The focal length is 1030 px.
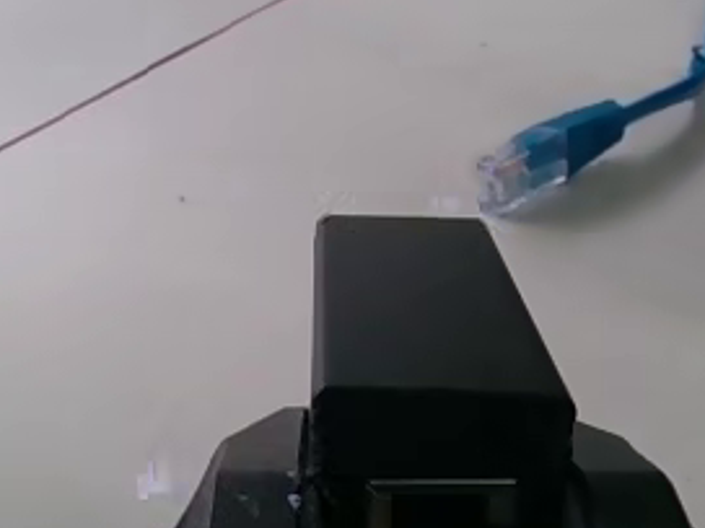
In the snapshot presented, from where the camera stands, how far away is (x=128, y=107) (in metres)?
0.313

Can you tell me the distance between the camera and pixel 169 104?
0.314 meters

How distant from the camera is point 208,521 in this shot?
72mm

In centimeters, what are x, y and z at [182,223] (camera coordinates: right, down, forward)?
(-4.3, -1.0, 25.9)

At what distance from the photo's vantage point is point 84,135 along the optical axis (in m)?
0.299

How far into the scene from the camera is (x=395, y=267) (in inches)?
3.97

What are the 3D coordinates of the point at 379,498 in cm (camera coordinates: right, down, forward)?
(0.2, 1.8, 7.6)

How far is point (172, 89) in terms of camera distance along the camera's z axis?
12.69 inches

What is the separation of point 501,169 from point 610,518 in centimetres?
19.0

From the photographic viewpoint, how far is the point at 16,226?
0.260 meters

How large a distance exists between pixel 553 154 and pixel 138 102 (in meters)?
0.130

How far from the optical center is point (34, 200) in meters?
0.270

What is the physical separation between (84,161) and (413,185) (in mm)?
92

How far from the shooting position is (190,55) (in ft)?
1.130

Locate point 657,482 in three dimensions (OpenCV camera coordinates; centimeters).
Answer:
(2.3, 1.7, 7.8)
